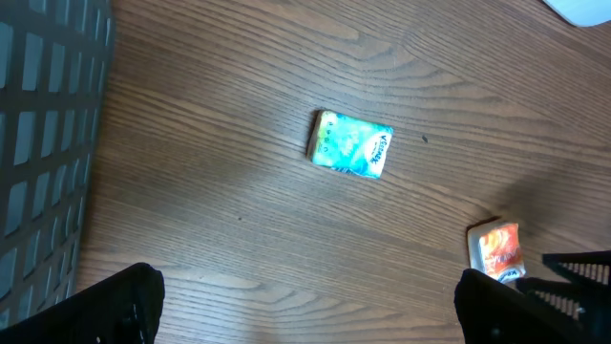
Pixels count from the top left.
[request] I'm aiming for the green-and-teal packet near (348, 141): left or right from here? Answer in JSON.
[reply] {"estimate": "right"}
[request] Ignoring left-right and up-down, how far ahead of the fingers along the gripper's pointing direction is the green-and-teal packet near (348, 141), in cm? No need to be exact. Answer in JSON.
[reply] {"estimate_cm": 21}
